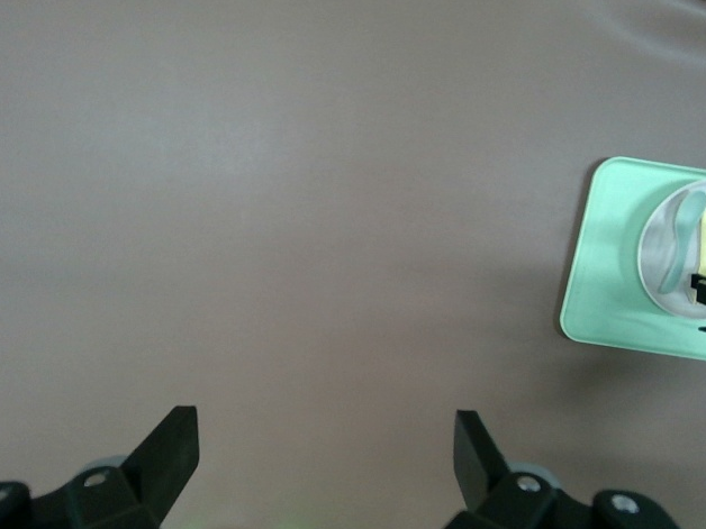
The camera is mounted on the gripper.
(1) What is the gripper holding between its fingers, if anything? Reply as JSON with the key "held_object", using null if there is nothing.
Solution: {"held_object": null}
(2) How far back from the lens is point (150,292)? I need it in m. No need to be exact.
Solution: Maybe 0.63 m.
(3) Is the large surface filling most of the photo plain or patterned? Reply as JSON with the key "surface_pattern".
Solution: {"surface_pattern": "plain"}
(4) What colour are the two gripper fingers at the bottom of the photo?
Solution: The gripper fingers are black.
(5) So how far away from us is the tray at (604,293) in this picture? I need it in m. No need to be exact.
Solution: The depth is 0.62 m.
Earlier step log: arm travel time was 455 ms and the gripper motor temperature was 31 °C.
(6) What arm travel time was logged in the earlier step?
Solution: The logged arm travel time was 455 ms.
